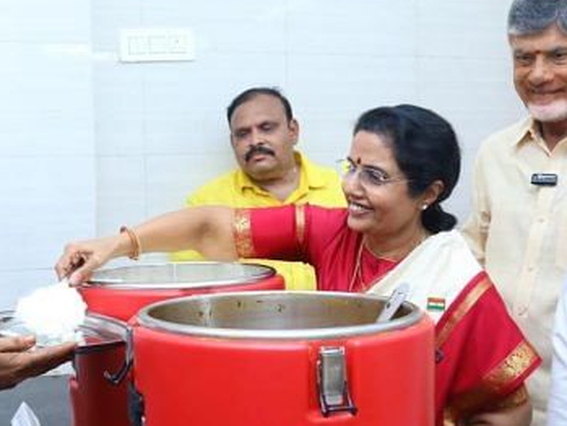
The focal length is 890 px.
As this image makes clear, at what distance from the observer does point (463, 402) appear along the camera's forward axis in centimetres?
126

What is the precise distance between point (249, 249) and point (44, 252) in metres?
1.20

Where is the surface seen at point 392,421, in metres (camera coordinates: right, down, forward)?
(0.10, 0.20, 0.86)

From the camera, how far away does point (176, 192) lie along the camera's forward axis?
299 cm

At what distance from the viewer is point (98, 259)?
5.05 feet

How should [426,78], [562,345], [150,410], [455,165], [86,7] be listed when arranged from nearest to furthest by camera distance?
[150,410] < [562,345] < [455,165] < [86,7] < [426,78]

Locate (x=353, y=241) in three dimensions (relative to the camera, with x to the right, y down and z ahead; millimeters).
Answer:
(123, 51, 1595)

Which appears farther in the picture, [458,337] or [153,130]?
[153,130]

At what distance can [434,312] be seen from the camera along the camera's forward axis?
1252 millimetres

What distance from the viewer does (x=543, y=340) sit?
5.65 ft

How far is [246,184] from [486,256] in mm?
1136

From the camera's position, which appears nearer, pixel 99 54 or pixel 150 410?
pixel 150 410

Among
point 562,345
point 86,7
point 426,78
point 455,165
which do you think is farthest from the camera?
point 426,78

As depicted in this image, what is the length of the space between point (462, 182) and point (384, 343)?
8.50 feet

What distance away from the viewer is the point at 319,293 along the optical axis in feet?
3.62

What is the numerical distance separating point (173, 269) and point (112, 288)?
0.25m

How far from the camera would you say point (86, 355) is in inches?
50.1

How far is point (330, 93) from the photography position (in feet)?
10.4

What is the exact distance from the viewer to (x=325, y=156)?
3182 mm

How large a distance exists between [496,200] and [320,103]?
1362 millimetres

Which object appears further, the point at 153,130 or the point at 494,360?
the point at 153,130

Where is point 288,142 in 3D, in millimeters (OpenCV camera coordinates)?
(14, -226, 2872)

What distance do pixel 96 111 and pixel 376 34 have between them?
104cm
